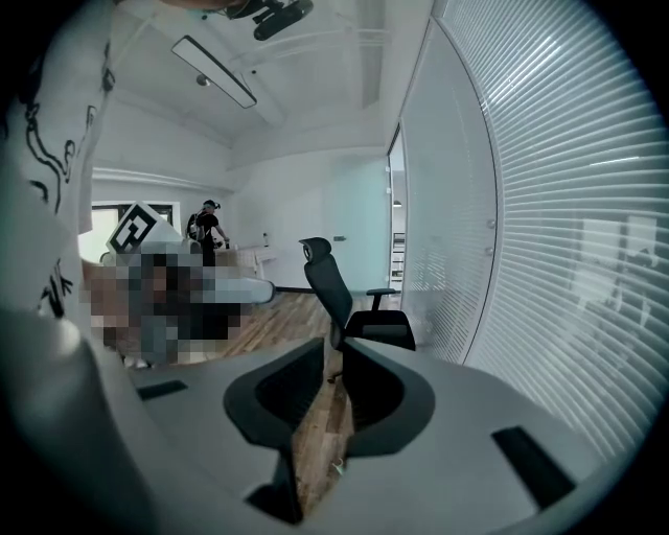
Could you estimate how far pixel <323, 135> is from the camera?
7.8ft
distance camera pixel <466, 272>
2.0ft
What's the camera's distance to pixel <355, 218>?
8.4ft
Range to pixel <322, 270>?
3.5ft
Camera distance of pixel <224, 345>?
4.8ft
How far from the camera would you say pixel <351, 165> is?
7.9ft
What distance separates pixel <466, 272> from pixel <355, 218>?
7.0ft
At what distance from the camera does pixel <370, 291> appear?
4.5ft
